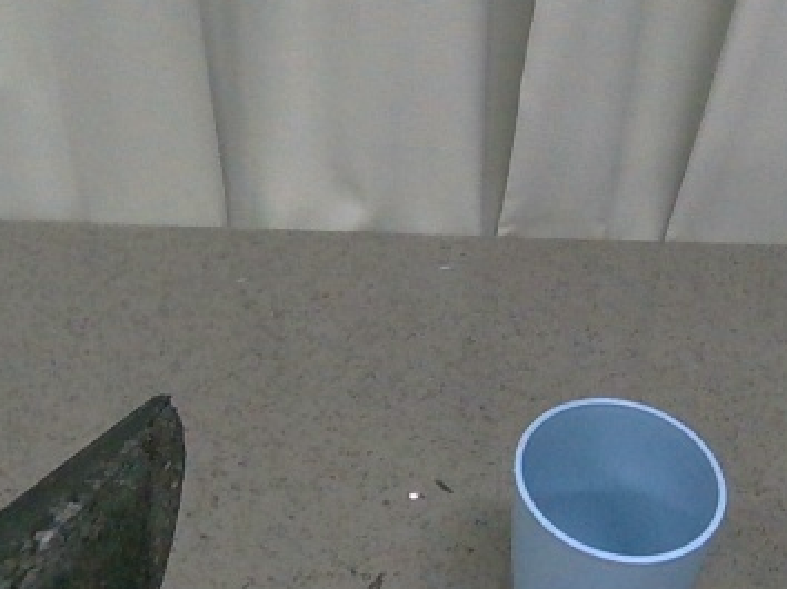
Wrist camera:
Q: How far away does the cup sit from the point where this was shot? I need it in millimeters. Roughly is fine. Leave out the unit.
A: 381
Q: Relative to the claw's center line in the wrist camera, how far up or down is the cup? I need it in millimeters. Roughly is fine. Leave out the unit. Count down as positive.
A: 211
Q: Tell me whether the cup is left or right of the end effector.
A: right
